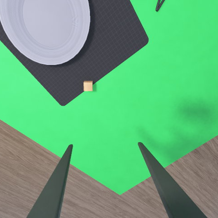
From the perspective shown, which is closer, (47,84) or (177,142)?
(47,84)

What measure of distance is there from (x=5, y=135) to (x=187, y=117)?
1564 millimetres

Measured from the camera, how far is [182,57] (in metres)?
0.34

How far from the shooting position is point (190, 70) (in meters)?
0.36

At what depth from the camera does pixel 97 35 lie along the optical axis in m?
0.30

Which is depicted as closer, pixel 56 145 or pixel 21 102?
pixel 21 102

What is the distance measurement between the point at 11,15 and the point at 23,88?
17.7 centimetres

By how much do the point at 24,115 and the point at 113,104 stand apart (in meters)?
0.29

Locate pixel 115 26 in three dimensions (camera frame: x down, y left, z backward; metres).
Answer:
(-0.203, -0.015, -0.297)

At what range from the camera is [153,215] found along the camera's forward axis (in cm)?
195.0

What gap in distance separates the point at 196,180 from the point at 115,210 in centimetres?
121.1

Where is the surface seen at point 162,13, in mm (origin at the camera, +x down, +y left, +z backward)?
(-227, -125, -299)

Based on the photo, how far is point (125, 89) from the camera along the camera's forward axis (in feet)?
1.20

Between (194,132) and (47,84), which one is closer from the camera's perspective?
(47,84)

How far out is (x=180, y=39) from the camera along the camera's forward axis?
0.33 meters

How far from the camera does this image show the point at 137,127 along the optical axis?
1.392 feet

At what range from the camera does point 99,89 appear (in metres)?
0.36
